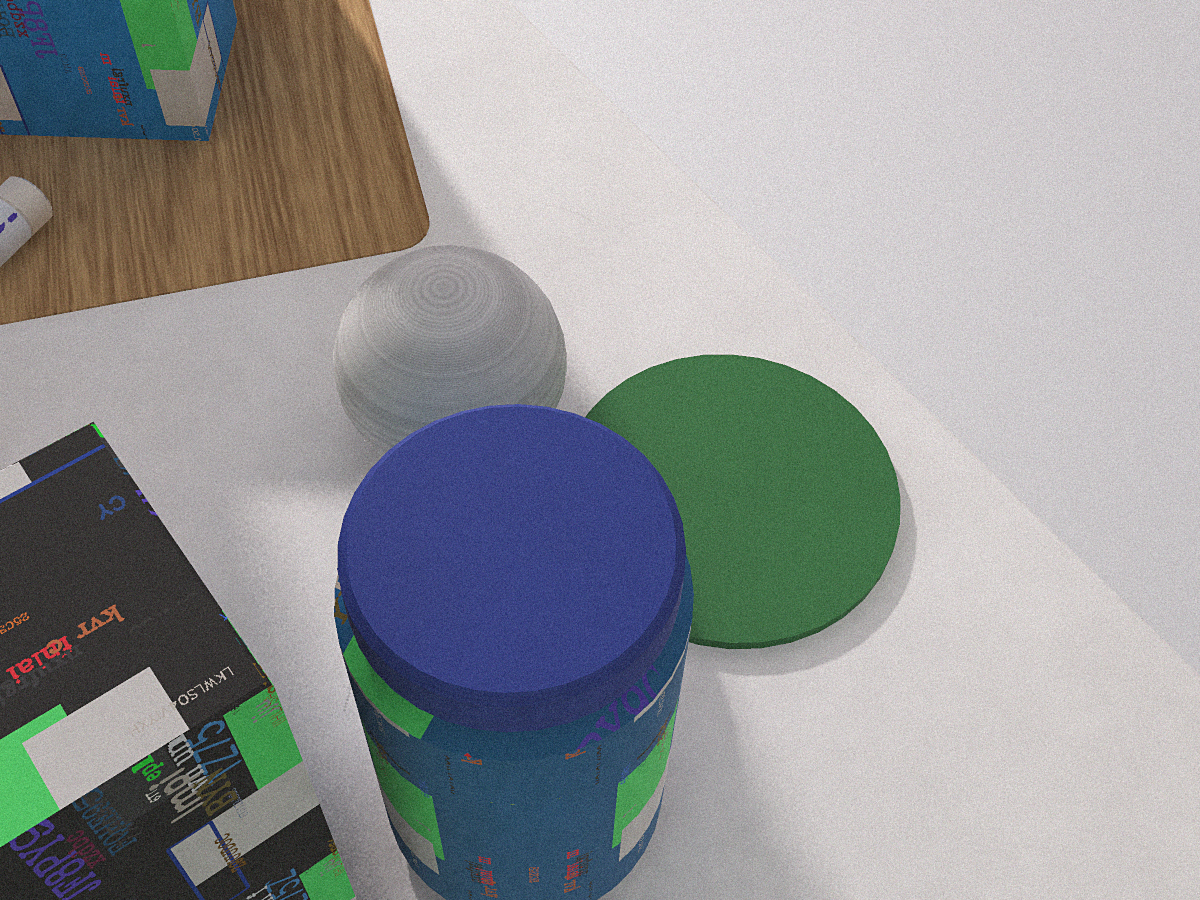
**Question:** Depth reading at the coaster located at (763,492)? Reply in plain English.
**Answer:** 433mm from the camera.

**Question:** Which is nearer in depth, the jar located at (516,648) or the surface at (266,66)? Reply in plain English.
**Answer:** Pretty sure it's the jar located at (516,648).

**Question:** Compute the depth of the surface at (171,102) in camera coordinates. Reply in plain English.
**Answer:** It's roughly 496mm from the lens.

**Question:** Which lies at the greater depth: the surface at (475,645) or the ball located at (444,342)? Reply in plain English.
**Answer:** The ball located at (444,342), I'd say.

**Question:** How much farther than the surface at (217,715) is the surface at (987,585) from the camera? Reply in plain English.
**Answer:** It's 206mm deeper.

